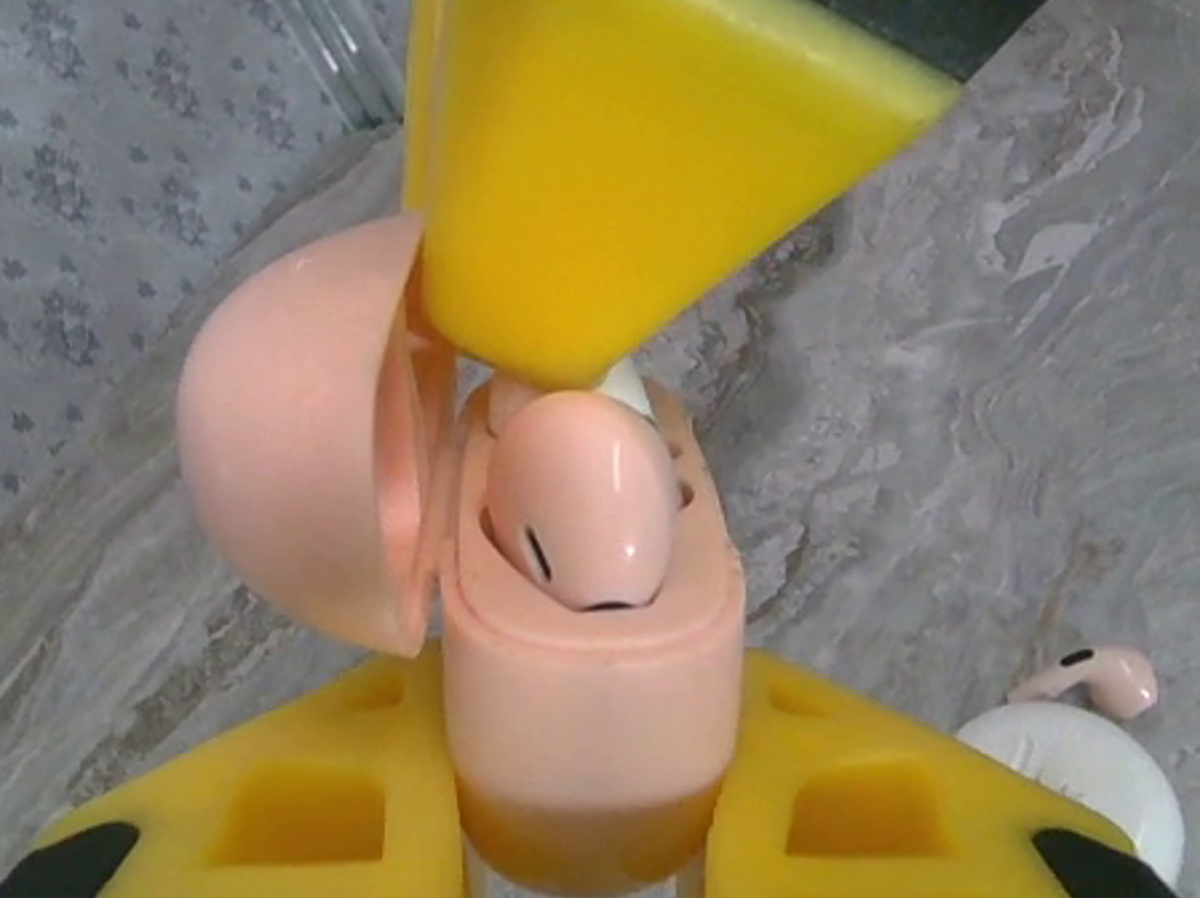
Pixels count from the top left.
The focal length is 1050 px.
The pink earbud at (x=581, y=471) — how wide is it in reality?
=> approximately 0.013 m
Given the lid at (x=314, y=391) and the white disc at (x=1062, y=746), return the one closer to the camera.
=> the lid
